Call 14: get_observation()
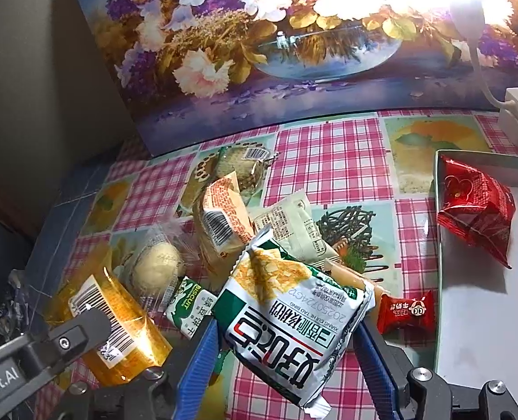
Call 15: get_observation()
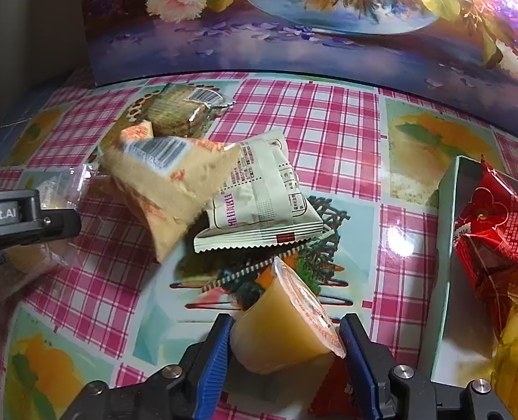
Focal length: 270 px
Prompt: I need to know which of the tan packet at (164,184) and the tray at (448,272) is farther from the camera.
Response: the tan packet

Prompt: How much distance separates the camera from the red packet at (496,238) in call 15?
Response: ~8.6 cm

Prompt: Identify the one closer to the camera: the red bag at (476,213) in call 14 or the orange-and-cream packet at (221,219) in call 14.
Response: the red bag

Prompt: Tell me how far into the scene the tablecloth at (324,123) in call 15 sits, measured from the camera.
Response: ~19.6 cm

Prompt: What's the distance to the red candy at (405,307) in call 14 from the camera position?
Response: ~15.1 cm

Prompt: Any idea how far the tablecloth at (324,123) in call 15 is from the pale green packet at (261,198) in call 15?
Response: ~9.5 cm

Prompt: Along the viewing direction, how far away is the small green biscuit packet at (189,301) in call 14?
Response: ~21.1 cm

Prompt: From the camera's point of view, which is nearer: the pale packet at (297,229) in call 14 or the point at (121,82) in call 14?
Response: the pale packet at (297,229) in call 14

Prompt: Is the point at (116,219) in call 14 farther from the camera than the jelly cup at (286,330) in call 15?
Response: yes

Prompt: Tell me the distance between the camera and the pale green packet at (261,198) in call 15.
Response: ~13.9 cm

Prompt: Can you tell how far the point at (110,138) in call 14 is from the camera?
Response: ~58.2 cm

